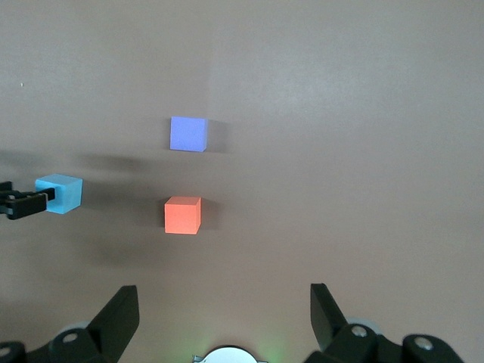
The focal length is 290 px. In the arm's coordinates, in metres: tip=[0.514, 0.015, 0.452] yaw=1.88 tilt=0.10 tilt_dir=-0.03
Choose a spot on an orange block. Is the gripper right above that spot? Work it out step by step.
Orange block: pixel (182, 209)
Going straight down, the gripper lands at: (244, 164)
Offset right in the image ≈ -0.119 m
Offset up in the image ≈ -0.080 m
Image right, in the arm's axes = (cos(yaw), sin(yaw)) = (cos(1.88), sin(1.88)) = (-0.304, 0.953)
Image up, in the arm's axes = (-sin(yaw), cos(yaw)) = (-0.953, -0.304)
Move = offset right * image right + offset up * image up = -0.119 * (-0.304, 0.953) + (-0.080) * (-0.953, -0.304) = (0.112, -0.089) m
New position = tip + move = (0.514, 0.015) + (0.112, -0.089) = (0.626, -0.074) m
Distance to move = sqrt(0.112^2 + (-0.089)^2) = 0.143 m
Lined up (within 0.02 m)? 0.143 >= 0.02, so no
